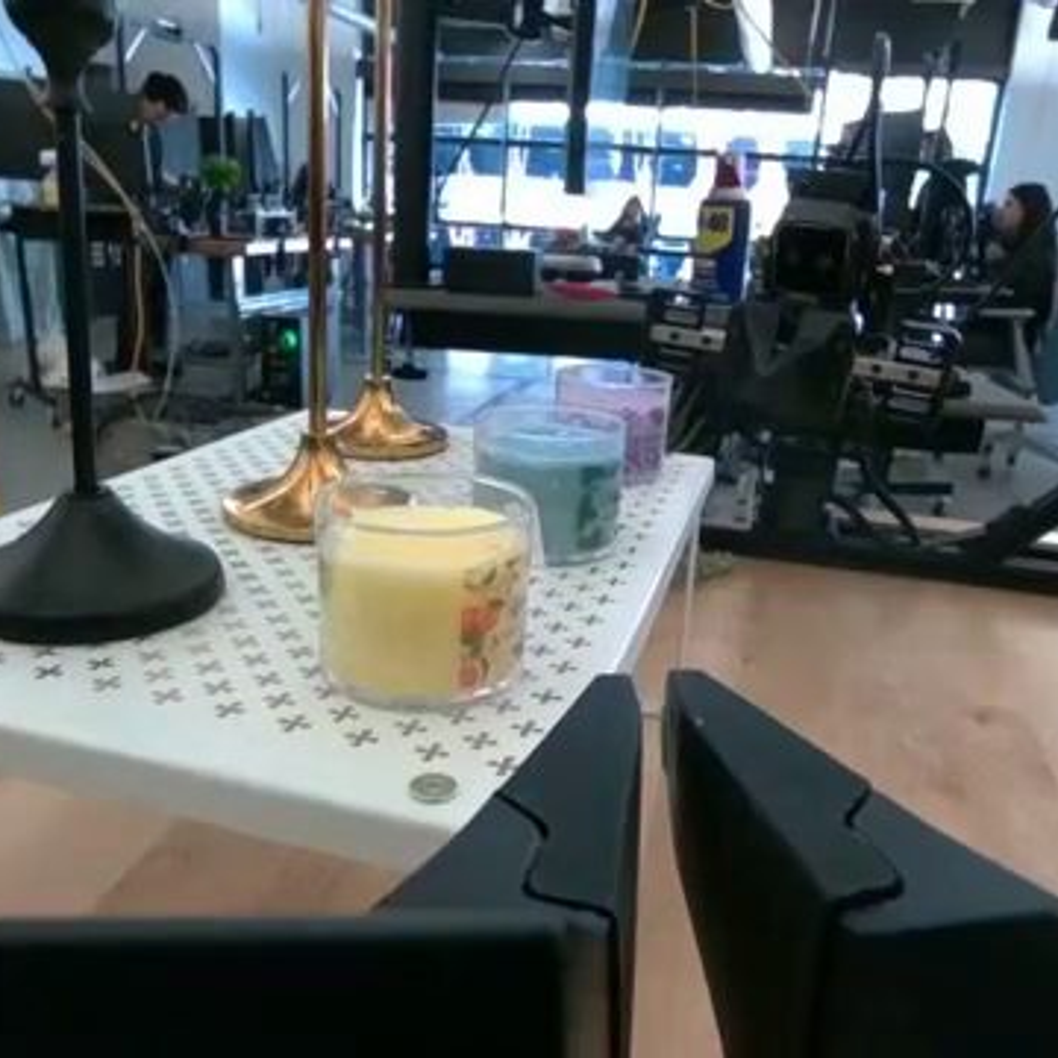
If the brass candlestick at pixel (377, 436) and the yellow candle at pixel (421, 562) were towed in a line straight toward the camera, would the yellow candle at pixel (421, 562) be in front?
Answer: Yes
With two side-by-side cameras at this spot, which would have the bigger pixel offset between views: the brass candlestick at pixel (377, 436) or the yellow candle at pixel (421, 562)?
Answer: The yellow candle
